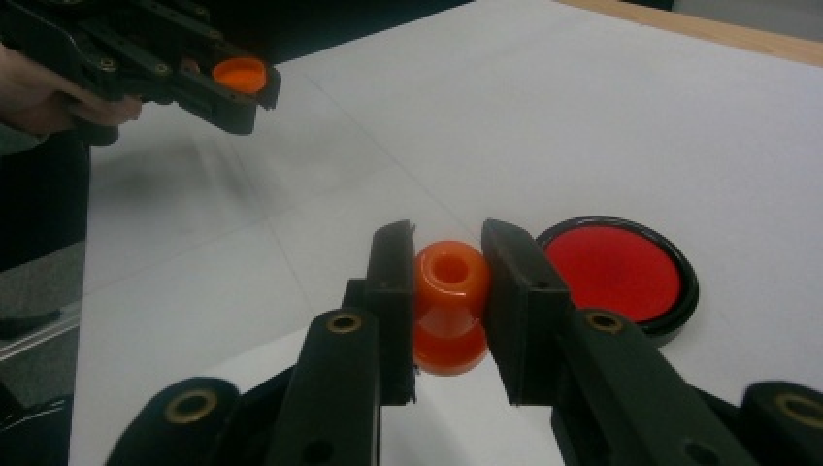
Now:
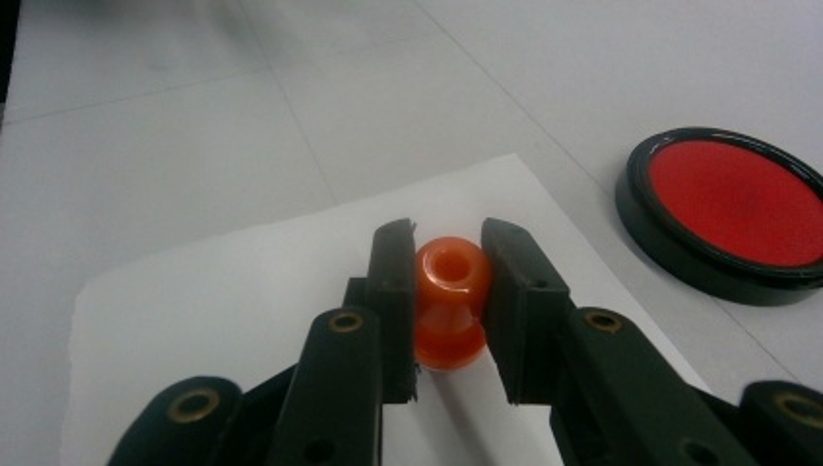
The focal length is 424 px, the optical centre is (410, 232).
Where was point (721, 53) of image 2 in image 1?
[618, 140]
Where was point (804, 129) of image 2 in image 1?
[682, 196]
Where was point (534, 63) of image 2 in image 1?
[466, 176]
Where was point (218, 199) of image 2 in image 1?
[231, 329]
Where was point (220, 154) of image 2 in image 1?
[232, 294]
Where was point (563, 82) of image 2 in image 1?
[489, 189]
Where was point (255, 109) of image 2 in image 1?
[256, 253]
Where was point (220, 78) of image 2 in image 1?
[230, 232]
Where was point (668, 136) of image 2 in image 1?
[559, 228]
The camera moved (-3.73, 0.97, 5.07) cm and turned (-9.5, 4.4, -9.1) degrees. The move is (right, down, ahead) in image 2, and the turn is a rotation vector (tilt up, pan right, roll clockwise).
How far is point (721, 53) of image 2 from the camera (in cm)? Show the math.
Same point in image 1: (618, 140)
Lens distortion: small
Without the rotation = (618, 140) rotated by (9.5, -4.4, 9.1) degrees = (605, 101)
Parallax in x = 605 - 721 = -116 px
Pixels from centre = 605 - 410 = 195 px
Depth = (focal length * move right - pixels from centre * move ahead) / parallax = (424 * (-3.73) - 195 * 5.07) / (-116) = (-1581.52 - 988.65) / (-116) = -2570.17 / (-116) = 22.2 cm
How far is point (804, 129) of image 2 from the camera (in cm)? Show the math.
Same point in image 1: (682, 196)
Lens distortion: small
Without the rotation = (682, 196) rotated by (9.5, -4.4, 9.1) degrees = (650, 168)
Parallax in x = 650 - 804 = -154 px
Pixels from centre = 650 - 410 = 240 px
Depth = (focal length * move right - pixels from centre * move ahead) / parallax = (424 * (-3.73) - 240 * 5.07) / (-154) = (-1581.52 - 1216.8) / (-154) = -2798.32 / (-154) = 18.2 cm
